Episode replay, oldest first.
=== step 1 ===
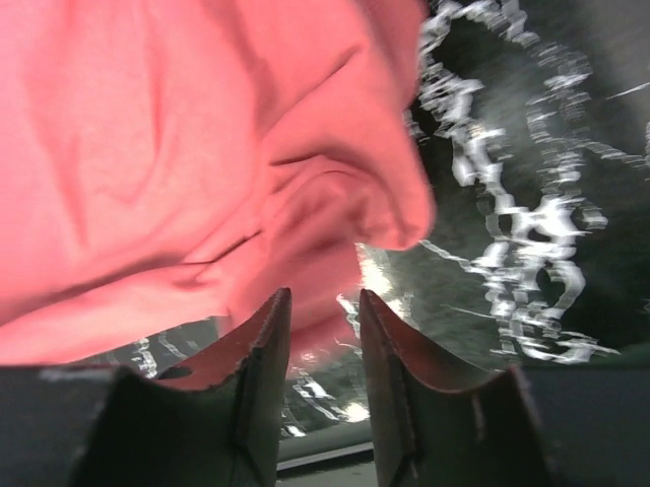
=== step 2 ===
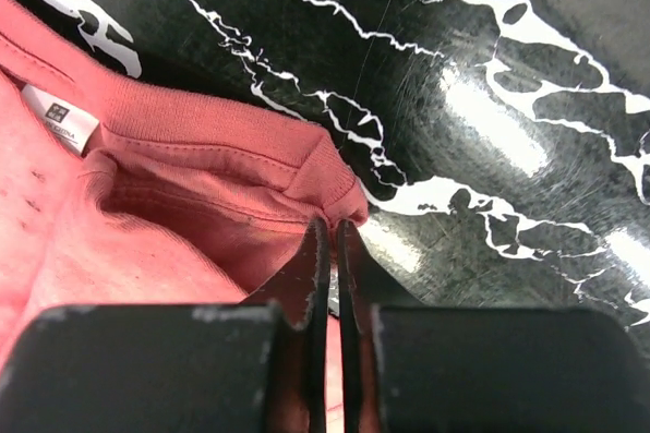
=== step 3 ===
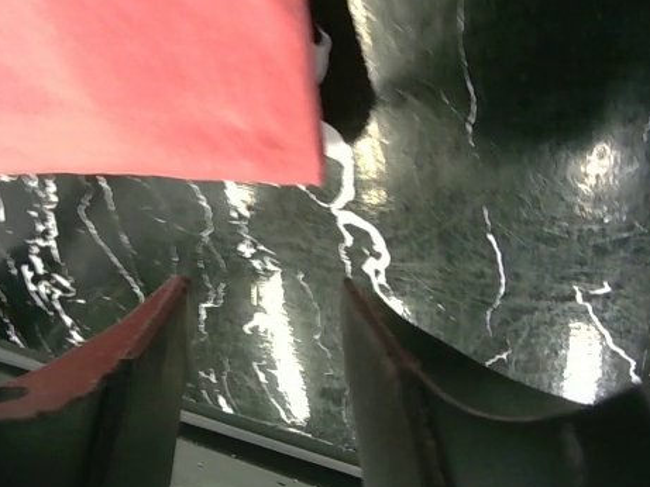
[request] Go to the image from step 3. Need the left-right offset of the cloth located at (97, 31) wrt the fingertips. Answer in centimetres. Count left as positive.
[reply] 6
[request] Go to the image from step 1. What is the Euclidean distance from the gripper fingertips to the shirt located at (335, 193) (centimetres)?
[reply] 8
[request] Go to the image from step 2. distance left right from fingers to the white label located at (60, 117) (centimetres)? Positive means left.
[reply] 9
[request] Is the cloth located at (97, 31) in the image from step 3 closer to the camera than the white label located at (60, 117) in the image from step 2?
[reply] no
